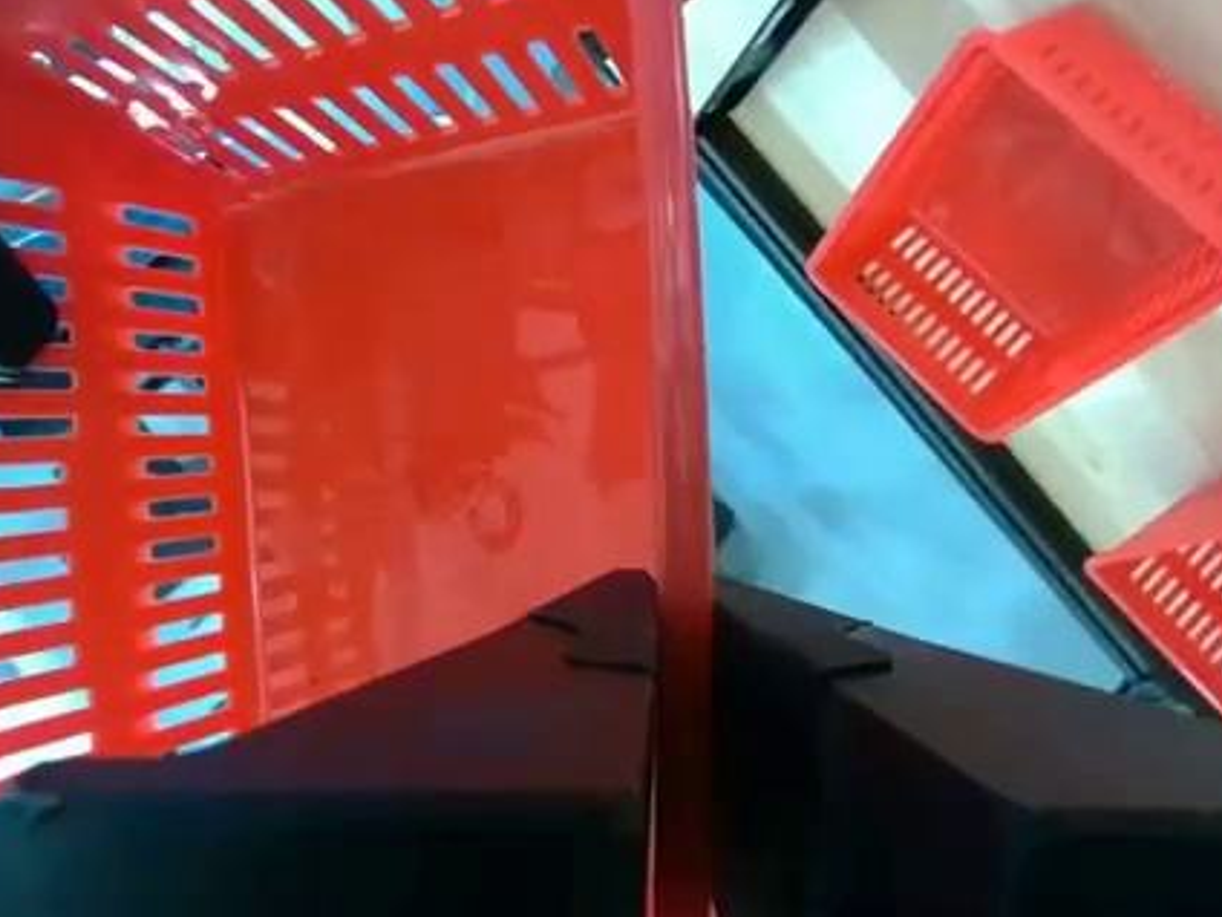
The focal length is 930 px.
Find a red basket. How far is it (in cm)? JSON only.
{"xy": [1044, 229], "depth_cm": 38.3}
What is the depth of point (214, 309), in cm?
16.9
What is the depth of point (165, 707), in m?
0.157
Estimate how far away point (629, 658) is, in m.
0.061
